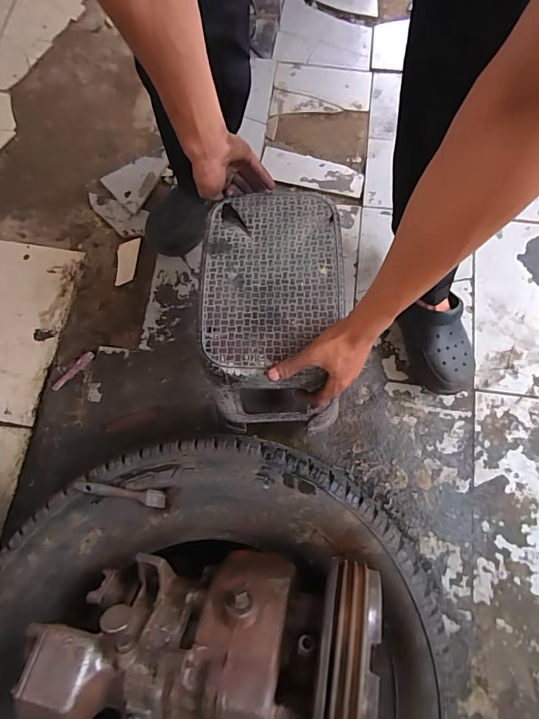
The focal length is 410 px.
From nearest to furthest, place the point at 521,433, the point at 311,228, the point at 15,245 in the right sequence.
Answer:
the point at 311,228, the point at 521,433, the point at 15,245

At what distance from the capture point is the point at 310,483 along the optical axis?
2.024 feet

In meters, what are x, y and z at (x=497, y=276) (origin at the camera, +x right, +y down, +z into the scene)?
(0.494, -0.180, 0.881)

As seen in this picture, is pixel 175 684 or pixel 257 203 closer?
pixel 175 684

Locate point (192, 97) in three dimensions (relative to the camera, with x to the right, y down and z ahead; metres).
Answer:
(-0.082, -0.279, 0.432)

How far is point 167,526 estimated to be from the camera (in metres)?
0.613

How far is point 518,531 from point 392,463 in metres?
0.255

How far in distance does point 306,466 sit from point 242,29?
676mm

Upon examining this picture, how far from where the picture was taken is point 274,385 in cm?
54.9

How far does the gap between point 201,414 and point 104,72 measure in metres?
0.921

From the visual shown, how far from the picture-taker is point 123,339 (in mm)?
859

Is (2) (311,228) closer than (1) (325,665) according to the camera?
No

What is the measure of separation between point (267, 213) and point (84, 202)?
0.580 metres

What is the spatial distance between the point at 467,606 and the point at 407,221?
2.345 feet

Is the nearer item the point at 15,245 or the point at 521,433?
the point at 521,433

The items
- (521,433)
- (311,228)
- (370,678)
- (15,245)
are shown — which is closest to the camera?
(370,678)

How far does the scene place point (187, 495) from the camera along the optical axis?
60.4 centimetres

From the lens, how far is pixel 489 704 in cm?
68.8

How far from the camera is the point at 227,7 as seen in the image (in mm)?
569

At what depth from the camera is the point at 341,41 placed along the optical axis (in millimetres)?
1065

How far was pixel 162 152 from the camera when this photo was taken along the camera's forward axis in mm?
965

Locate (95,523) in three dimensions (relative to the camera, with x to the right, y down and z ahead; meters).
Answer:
(-0.256, 0.241, 0.597)

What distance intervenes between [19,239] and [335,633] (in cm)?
98.3
